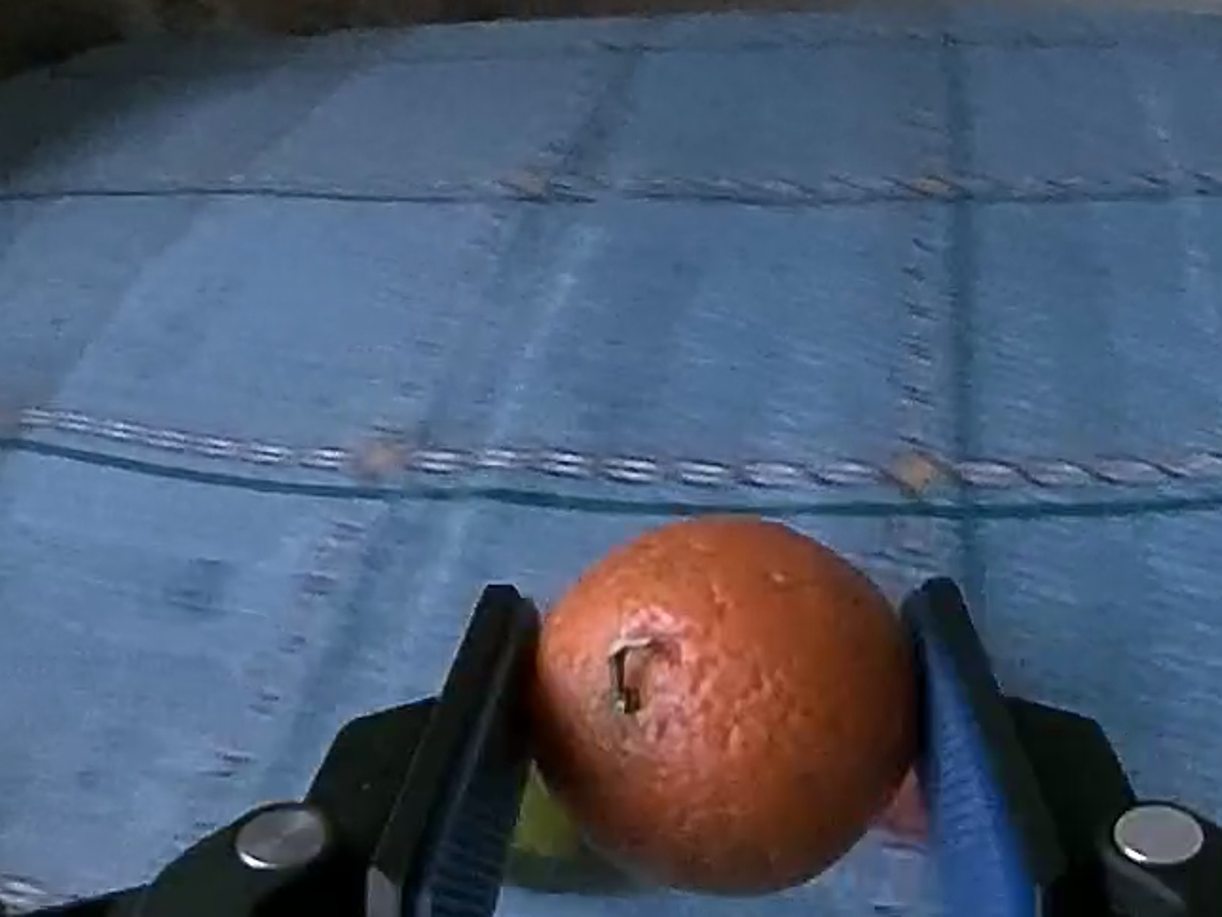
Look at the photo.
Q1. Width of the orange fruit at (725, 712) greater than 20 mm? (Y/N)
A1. Y

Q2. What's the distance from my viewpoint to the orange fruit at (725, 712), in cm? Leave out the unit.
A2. 9.5

